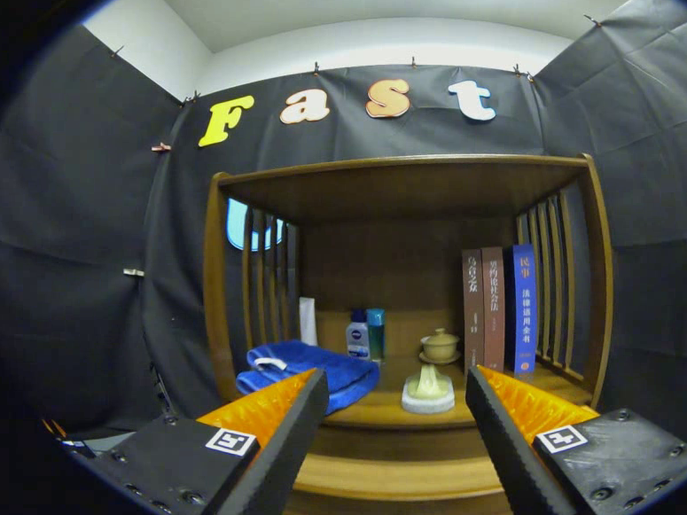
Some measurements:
Measured in 3D, the distance from the spot at pixel (294, 57) to the bench @ (392, 412) is 73.6 inches.
The distance of the spot at pixel (312, 219) from the spot at pixel (521, 78) is about 53.6 inches.
When the spot at pixel (636, 344) and the bench @ (392, 412) are compared by distance to the camera, the closer is the bench @ (392, 412).
Straight-line distance, the spot at pixel (636, 344) to the spot at pixel (593, 222): 26.8 inches.
The depth of the spot at pixel (636, 247) is 20.5 inches.
Relative to the camera, the spot at pixel (521, 78) sits at a depth of 38.6 inches.
